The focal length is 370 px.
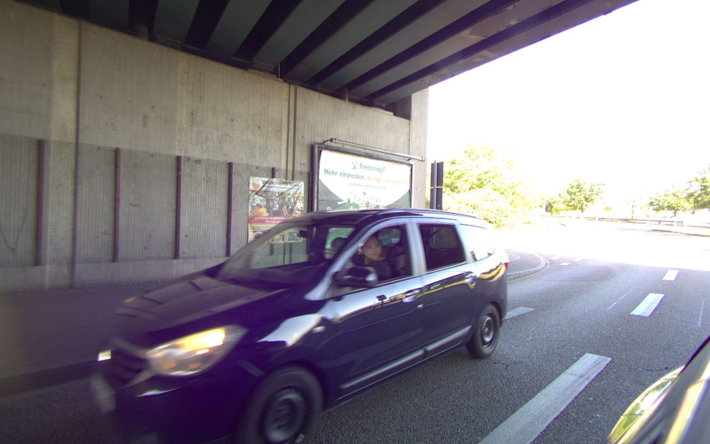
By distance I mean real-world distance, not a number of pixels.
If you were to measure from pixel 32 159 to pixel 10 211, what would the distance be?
0.85 m

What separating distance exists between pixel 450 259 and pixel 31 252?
6557 millimetres

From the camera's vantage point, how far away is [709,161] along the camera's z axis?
46.1 metres

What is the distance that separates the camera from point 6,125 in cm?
567

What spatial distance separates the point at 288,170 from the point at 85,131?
161 inches

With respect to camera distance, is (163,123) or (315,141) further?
(315,141)

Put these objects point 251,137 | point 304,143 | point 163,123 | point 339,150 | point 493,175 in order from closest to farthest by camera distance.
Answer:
point 163,123 < point 251,137 < point 304,143 < point 339,150 < point 493,175

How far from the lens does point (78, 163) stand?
627 centimetres

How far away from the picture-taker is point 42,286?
6003 mm

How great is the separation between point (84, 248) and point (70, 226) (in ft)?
1.38

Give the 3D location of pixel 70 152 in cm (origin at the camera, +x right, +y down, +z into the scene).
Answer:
(-488, -115, 623)

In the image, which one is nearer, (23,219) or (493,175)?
(23,219)

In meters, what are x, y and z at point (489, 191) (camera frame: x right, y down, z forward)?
(18.37, -4.04, 50.51)

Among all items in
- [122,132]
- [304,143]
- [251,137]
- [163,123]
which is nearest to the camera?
[122,132]

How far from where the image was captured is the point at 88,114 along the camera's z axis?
6.37 metres

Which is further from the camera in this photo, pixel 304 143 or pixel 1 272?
pixel 304 143

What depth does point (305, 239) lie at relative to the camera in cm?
327

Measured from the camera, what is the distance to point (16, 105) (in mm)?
5737

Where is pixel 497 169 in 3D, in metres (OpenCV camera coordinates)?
(21.50, -7.69, 55.90)

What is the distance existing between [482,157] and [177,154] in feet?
191

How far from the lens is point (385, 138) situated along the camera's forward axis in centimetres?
1117

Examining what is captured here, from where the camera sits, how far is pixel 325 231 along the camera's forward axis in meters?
3.30

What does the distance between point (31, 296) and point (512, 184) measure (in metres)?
56.7
